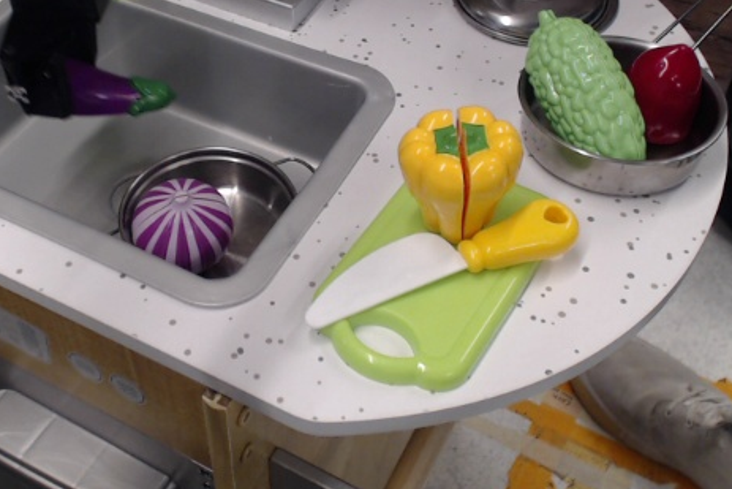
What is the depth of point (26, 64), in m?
0.492
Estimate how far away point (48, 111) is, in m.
0.529
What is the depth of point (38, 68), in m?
0.493
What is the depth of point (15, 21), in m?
0.489
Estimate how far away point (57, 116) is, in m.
0.531
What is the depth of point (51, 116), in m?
0.531
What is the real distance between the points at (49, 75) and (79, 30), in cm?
6.0
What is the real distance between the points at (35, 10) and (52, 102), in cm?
5.4
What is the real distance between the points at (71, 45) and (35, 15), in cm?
6.4
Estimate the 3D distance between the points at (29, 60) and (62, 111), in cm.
4.0
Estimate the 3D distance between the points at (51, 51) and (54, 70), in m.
0.010
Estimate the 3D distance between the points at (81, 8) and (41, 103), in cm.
6.6
